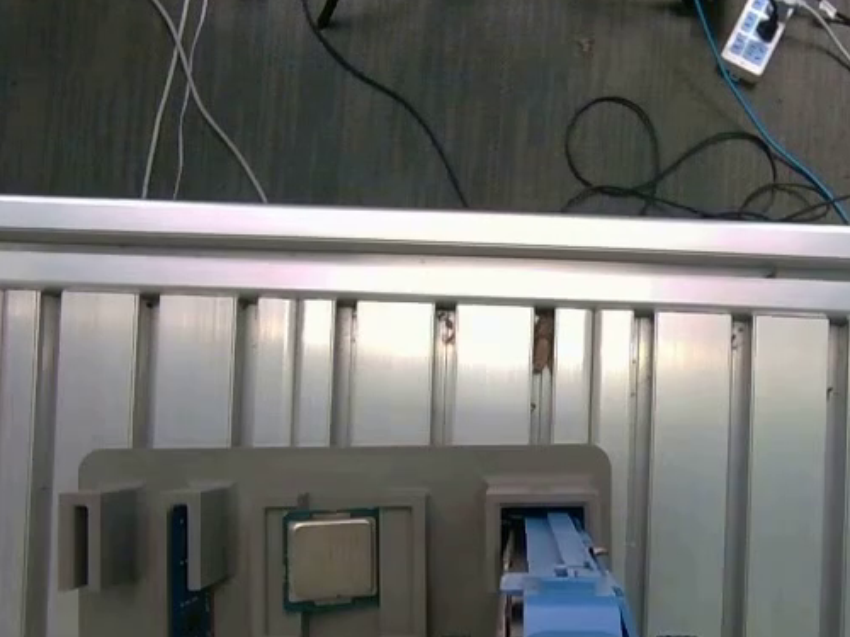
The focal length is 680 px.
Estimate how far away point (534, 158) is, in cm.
112.4
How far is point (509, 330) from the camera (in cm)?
27.2
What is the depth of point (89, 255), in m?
0.27
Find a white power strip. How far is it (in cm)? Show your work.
Location: (748, 53)
Opposite edges: (736, 24), (777, 44)
Size in the image = sqrt((777 - 736)**2 + (44 - 24)**2) = 46 px
Real size ~ 7.6 cm
Depth = focal length * real size / size in the image = 680 * 7.6 / 46 = 112.3 cm
